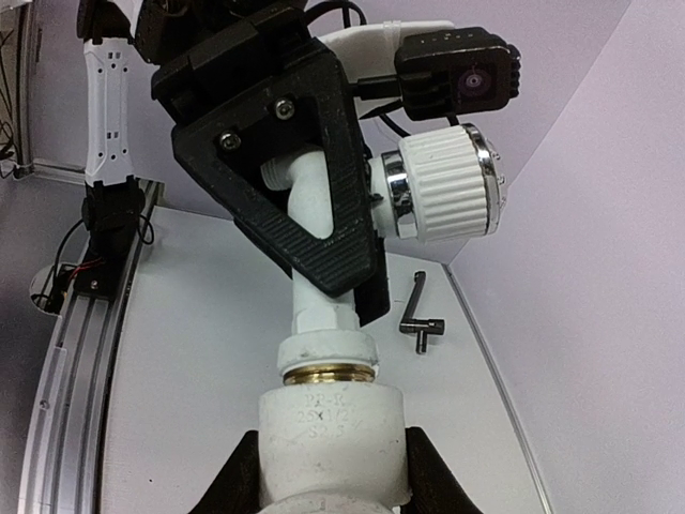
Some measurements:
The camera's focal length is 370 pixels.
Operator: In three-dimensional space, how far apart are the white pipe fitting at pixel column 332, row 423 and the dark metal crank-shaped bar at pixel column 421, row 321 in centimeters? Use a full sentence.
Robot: The white pipe fitting at pixel column 332, row 423 and the dark metal crank-shaped bar at pixel column 421, row 321 are 63.9 centimeters apart.
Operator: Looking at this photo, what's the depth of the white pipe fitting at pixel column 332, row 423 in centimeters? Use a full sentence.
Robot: The photo places the white pipe fitting at pixel column 332, row 423 at a depth of 7.2 centimeters.
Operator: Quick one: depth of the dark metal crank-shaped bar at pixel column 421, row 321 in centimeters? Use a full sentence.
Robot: In this image, the depth of the dark metal crank-shaped bar at pixel column 421, row 321 is roughly 68.2 centimeters.
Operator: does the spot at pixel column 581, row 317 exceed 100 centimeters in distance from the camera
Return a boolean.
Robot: False
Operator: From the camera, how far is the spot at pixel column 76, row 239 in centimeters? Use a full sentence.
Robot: In camera coordinates, the spot at pixel column 76, row 239 has a depth of 51.9 centimeters.
